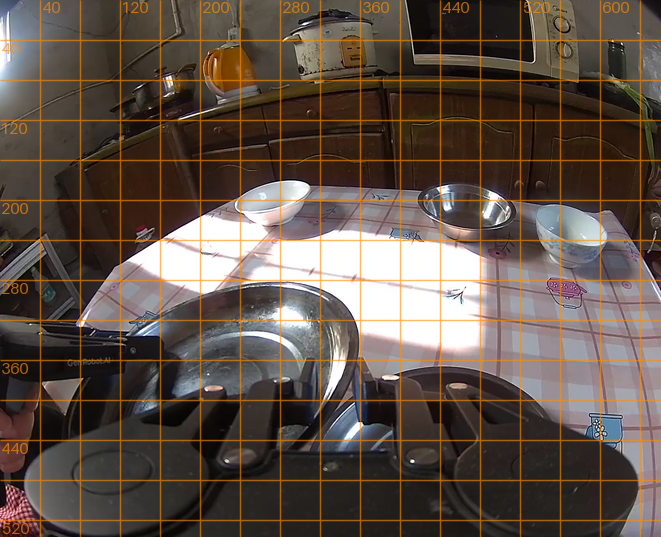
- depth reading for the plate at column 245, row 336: 0.219 m
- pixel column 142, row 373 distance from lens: 0.189 m
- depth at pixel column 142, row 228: 1.060 m
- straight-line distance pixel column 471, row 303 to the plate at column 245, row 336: 0.286 m
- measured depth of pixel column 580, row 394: 0.228 m
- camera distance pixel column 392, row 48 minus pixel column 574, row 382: 0.771 m
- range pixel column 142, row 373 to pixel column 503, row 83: 0.852 m
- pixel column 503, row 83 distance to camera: 0.572 m
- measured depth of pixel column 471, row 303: 0.371 m
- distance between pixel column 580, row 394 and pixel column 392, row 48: 1.282 m
